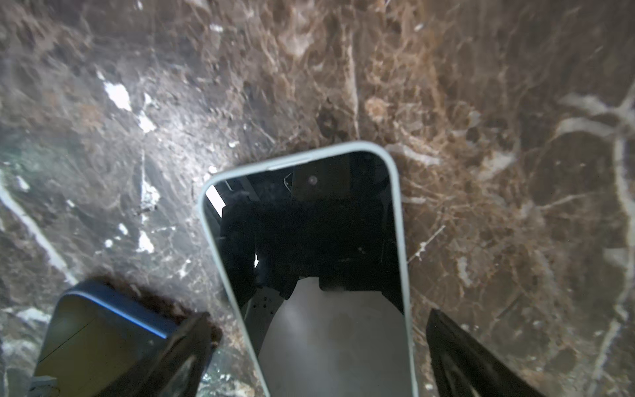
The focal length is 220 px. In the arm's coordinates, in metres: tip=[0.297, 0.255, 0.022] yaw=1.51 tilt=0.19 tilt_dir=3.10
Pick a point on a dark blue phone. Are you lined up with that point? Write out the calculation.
Dark blue phone: at (103, 327)
Going straight down, the gripper lands at: (315, 303)
Offset right in the picture ≈ -0.095 m
Offset up in the picture ≈ -0.005 m
Picture right, in the arm's axes = (cos(yaw), sin(yaw)) = (cos(1.51), sin(1.51)) = (0.061, 0.998)
Picture up, in the arm's axes = (-sin(yaw), cos(yaw)) = (-0.998, 0.061)
Move = offset right * picture right + offset up * picture up = -0.095 * (0.061, 0.998) + (-0.005) * (-0.998, 0.061) = (-0.001, -0.095) m
New position = tip + move = (0.297, 0.255) + (-0.001, -0.095) = (0.296, 0.160) m
Length of the move = sqrt((-0.001)^2 + (-0.095)^2) = 0.095 m
Lined up (within 0.02 m)? 0.095 >= 0.02, so no
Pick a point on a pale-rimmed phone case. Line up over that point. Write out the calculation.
Pale-rimmed phone case: at (309, 257)
Going straight down, the gripper lands at: (315, 303)
Offset right in the picture ≈ -0.002 m
Offset up in the picture ≈ 0.023 m
Picture right, in the arm's axes = (cos(yaw), sin(yaw)) = (cos(1.51), sin(1.51)) = (0.061, 0.998)
Picture up, in the arm's axes = (-sin(yaw), cos(yaw)) = (-0.998, 0.061)
Move = offset right * picture right + offset up * picture up = -0.002 * (0.061, 0.998) + 0.023 * (-0.998, 0.061) = (-0.023, -0.001) m
New position = tip + move = (0.297, 0.255) + (-0.023, -0.001) = (0.274, 0.254) m
Length of the move = sqrt((-0.023)^2 + (-0.001)^2) = 0.023 m
Lined up before moving (within 0.02 m)? 0.023 >= 0.02, so no
